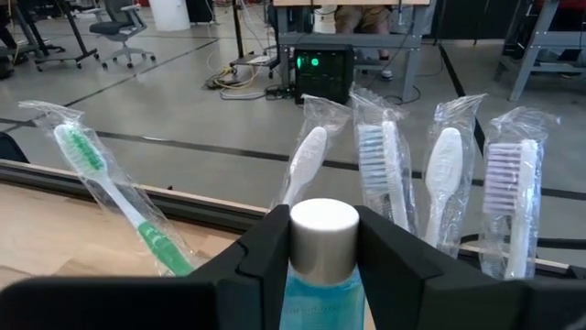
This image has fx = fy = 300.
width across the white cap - 0.8 inches
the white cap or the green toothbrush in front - the white cap
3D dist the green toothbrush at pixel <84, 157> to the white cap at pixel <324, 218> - 5.5 inches
